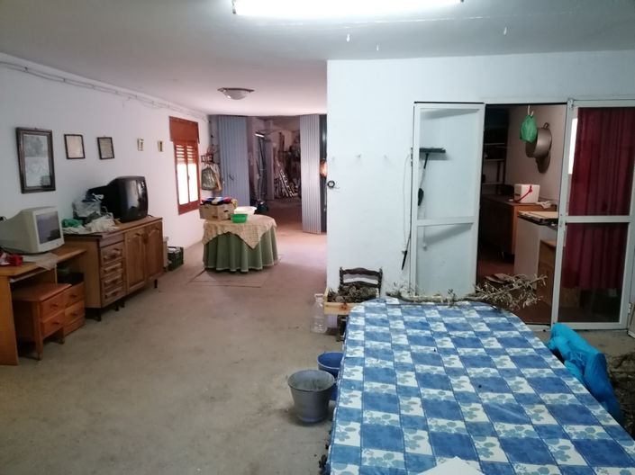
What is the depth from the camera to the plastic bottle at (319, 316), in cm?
462.2
